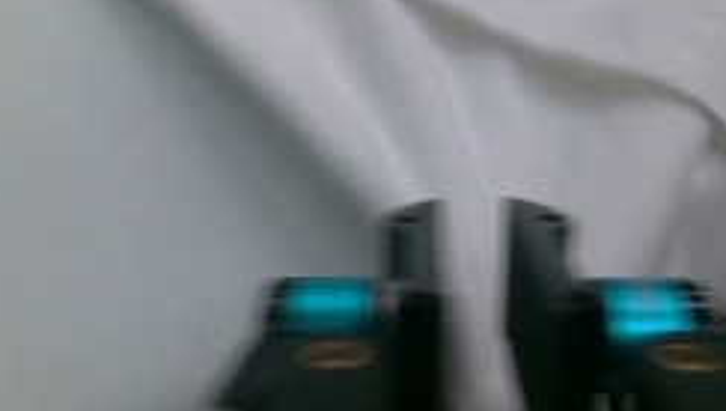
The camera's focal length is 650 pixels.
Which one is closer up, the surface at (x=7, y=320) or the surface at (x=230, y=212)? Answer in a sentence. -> Comparing how far the surface at (x=7, y=320) and the surface at (x=230, y=212) are from the camera, the nearer is the surface at (x=7, y=320).
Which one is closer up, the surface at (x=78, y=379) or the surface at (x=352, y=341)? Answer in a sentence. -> Comparing how far the surface at (x=78, y=379) and the surface at (x=352, y=341) are from the camera, the nearer is the surface at (x=352, y=341).
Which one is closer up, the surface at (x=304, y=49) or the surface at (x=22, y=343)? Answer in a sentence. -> Comparing how far the surface at (x=304, y=49) and the surface at (x=22, y=343) are from the camera, the nearer is the surface at (x=22, y=343).
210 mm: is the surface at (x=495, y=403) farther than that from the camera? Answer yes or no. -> No
